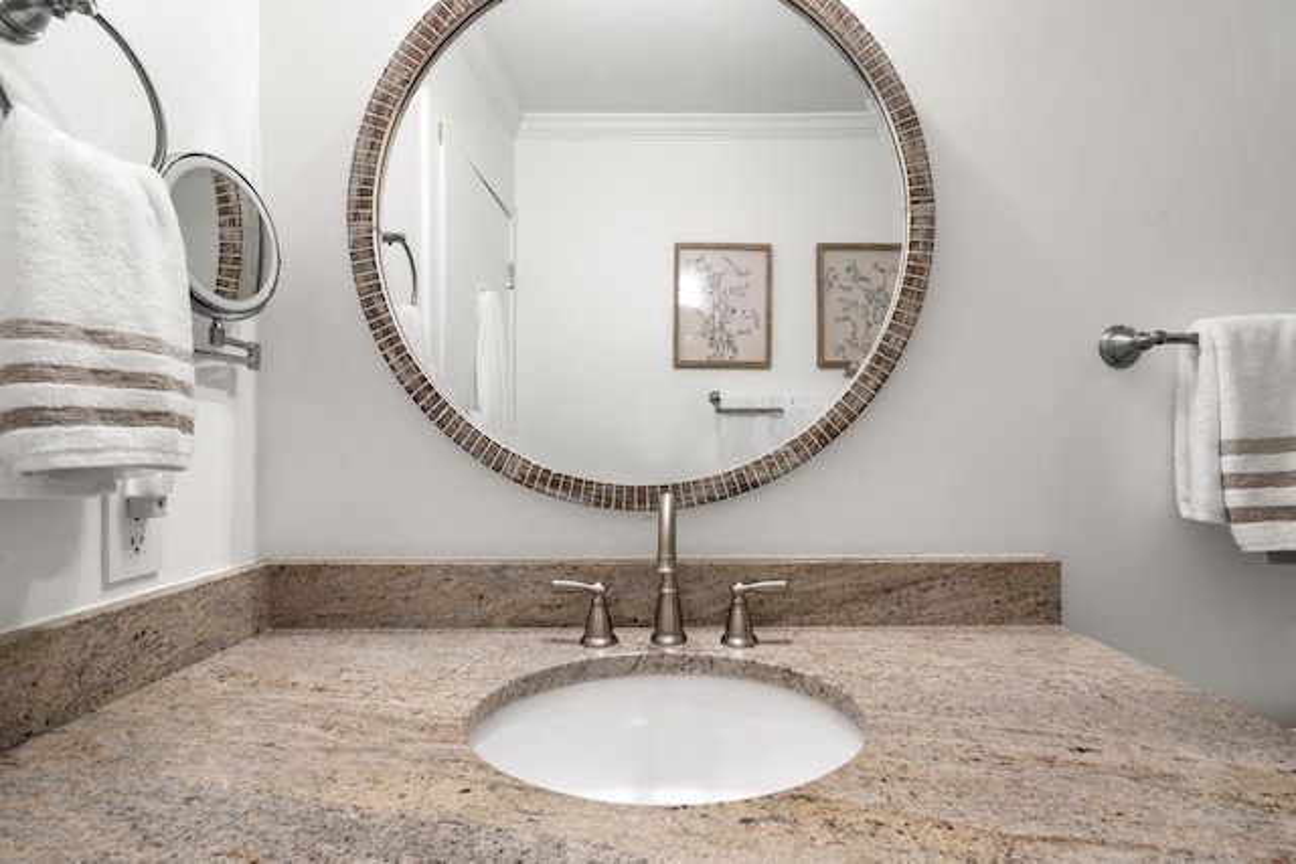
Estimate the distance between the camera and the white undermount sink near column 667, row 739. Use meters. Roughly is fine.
1.2m

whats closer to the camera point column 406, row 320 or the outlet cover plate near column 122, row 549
the outlet cover plate near column 122, row 549

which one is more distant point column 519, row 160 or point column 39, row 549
point column 519, row 160

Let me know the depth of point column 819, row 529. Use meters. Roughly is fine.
1.4m

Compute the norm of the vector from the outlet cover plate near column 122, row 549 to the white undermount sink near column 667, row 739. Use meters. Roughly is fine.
0.7m

